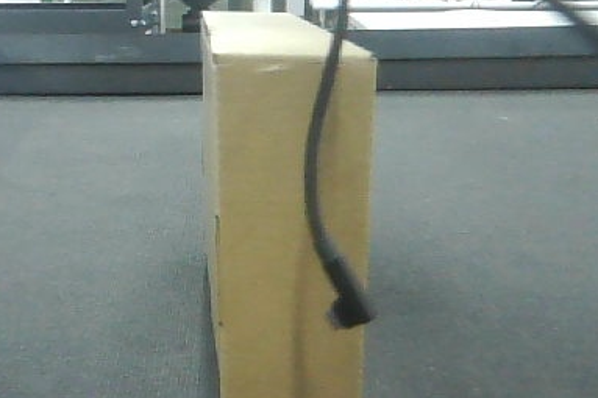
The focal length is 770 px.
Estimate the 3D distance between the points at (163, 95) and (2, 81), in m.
0.22
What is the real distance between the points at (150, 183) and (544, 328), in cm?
39.4
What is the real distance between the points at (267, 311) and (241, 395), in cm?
3.7
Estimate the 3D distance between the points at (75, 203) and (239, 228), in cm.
40.1
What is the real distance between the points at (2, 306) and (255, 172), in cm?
24.3
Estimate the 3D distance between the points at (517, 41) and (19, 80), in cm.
65.7
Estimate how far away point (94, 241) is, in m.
0.56
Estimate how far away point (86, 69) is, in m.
1.03
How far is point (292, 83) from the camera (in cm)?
25.3
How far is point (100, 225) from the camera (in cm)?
59.9
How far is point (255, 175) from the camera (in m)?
0.26
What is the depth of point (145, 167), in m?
0.75
